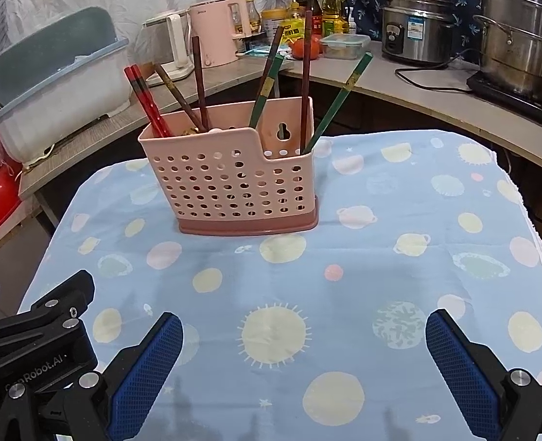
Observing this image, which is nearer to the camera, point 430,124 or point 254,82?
point 430,124

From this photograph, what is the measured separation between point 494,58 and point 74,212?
1.005 meters

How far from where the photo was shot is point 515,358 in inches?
7.46

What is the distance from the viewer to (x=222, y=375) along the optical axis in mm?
250

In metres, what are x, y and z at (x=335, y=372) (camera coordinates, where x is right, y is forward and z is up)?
(0.053, 0.235, -0.132)

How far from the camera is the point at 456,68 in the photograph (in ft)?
2.664

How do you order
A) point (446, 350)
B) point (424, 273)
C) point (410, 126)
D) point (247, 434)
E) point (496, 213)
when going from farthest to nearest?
1. point (410, 126)
2. point (496, 213)
3. point (424, 273)
4. point (247, 434)
5. point (446, 350)

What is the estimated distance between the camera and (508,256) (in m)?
0.272

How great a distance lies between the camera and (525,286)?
0.786 feet

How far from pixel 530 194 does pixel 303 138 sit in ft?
2.059

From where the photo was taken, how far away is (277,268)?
0.329m

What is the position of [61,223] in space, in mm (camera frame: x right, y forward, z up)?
(-398, 472, -1)

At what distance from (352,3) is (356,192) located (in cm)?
125.5

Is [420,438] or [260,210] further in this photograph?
[260,210]

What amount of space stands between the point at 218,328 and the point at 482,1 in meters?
0.932

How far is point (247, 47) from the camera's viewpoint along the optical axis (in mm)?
988

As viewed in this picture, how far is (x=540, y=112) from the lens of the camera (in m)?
0.476

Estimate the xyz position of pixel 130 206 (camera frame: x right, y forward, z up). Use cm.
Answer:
(-22.7, 44.8, 2.4)

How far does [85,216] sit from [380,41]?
136.8 centimetres

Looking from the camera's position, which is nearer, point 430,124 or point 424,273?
point 424,273

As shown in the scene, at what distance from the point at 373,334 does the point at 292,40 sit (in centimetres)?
104.3

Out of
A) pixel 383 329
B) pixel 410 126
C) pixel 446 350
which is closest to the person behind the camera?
pixel 446 350

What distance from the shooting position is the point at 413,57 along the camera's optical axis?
78.2 centimetres
